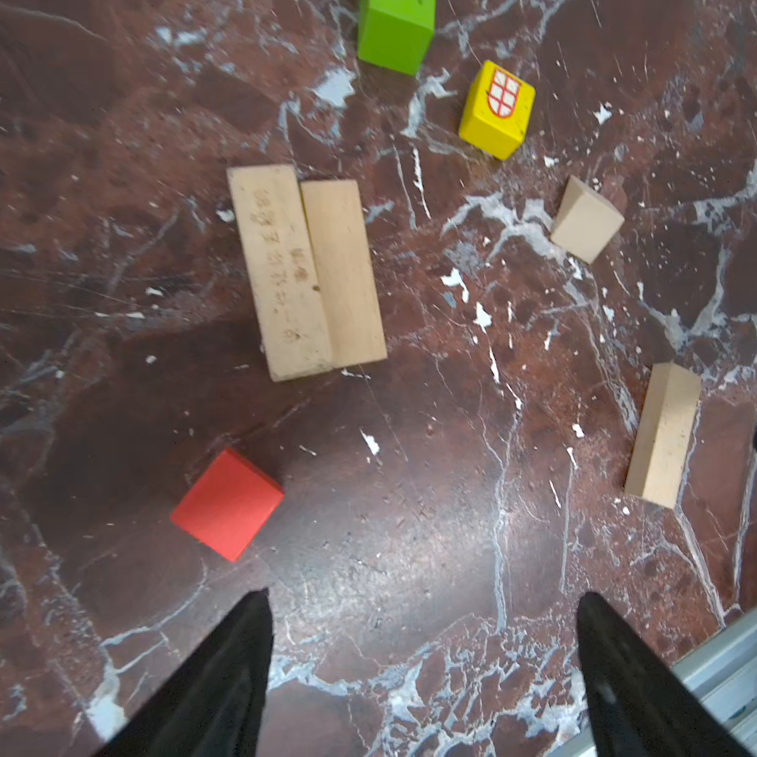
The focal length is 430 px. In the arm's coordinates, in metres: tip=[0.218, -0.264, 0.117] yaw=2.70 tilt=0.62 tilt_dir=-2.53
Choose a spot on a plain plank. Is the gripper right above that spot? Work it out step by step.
Plain plank: at (332, 198)
Spot straight below the gripper: (344, 511)
Offset right in the image ≈ -0.008 m
Offset up in the image ≈ 0.130 m
Image right, in the arm's axes = (cos(yaw), sin(yaw)) = (cos(2.70), sin(2.70)) = (-0.904, 0.427)
Image up, in the arm's axes = (-sin(yaw), cos(yaw)) = (-0.427, -0.904)
Move = offset right × image right + offset up × image up = -0.008 × (-0.904, 0.427) + 0.130 × (-0.427, -0.904) = (-0.048, -0.121) m
Goal = tip + move = (0.218, -0.264) + (-0.048, -0.121) = (0.170, -0.385) m
Distance to move = √((-0.048)² + (-0.121)²) = 0.130 m
Lined up (within 0.02 m)? 0.130 ≥ 0.02, so no
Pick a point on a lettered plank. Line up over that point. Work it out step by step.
Lettered plank: at (673, 395)
Spot straight below the gripper: (344, 511)
Offset right in the image ≈ 0.187 m
Offset up in the image ≈ 0.050 m
Image right, in the arm's axes = (cos(yaw), sin(yaw)) = (cos(2.70), sin(2.70)) = (-0.904, 0.427)
Image up, in the arm's axes = (-sin(yaw), cos(yaw)) = (-0.427, -0.904)
Move = offset right × image right + offset up × image up = 0.187 × (-0.904, 0.427) + 0.050 × (-0.427, -0.904) = (-0.190, 0.035) m
Goal = tip + move = (0.218, -0.264) + (-0.190, 0.035) = (0.028, -0.229) m
Distance to move = √((-0.190)² + 0.035²) = 0.193 m
Lined up to begin with (within 0.02 m)? 0.193 ≥ 0.02, so no
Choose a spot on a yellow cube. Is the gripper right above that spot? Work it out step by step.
Yellow cube: at (496, 117)
Spot straight below the gripper: (344, 511)
Offset right in the image ≈ 0.069 m
Offset up in the image ≈ 0.177 m
Image right, in the arm's axes = (cos(yaw), sin(yaw)) = (cos(2.70), sin(2.70)) = (-0.904, 0.427)
Image up, in the arm's axes = (-sin(yaw), cos(yaw)) = (-0.427, -0.904)
Move = offset right × image right + offset up × image up = 0.069 × (-0.904, 0.427) + 0.177 × (-0.427, -0.904) = (-0.138, -0.131) m
Goal = tip + move = (0.218, -0.264) + (-0.138, -0.131) = (0.080, -0.395) m
Distance to move = √((-0.138)² + (-0.131)²) = 0.190 m
Lined up (within 0.02 m)? 0.190 ≥ 0.02, so no
